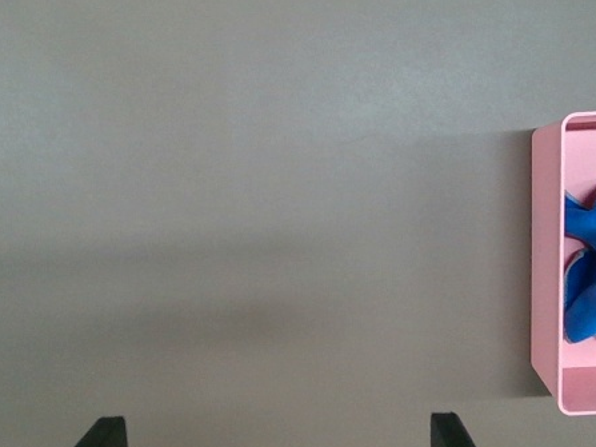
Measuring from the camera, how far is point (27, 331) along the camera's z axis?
26.75 inches

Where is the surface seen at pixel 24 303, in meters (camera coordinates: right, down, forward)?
(-0.354, 0.104, 0.675)

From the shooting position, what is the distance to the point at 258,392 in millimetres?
669

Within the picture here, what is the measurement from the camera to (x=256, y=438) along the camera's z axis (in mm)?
678

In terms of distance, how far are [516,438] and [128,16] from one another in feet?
2.350

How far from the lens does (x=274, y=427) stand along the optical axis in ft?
2.212

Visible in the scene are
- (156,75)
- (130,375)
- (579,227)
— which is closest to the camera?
(579,227)

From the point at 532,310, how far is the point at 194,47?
1.715 feet

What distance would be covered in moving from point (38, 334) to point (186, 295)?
0.206 m

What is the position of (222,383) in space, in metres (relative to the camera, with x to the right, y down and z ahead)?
(-0.099, 0.209, 0.671)

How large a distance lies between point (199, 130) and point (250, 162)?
72mm

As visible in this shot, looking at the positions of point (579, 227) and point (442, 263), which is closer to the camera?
point (579, 227)

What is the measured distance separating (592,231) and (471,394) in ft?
0.827

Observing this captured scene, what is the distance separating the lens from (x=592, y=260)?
23.26 inches

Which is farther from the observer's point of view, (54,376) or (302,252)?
(54,376)

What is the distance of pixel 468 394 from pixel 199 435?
35.8 cm

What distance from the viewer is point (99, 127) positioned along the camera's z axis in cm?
63.8

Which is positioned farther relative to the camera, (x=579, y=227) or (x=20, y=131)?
(x=20, y=131)

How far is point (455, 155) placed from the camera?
0.615 meters

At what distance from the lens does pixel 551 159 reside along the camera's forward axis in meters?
0.542

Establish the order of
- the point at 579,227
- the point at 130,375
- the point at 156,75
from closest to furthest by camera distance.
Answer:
the point at 579,227, the point at 156,75, the point at 130,375

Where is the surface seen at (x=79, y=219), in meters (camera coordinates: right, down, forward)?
(-0.274, -0.005, 0.655)

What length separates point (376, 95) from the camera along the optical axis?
0.612 metres
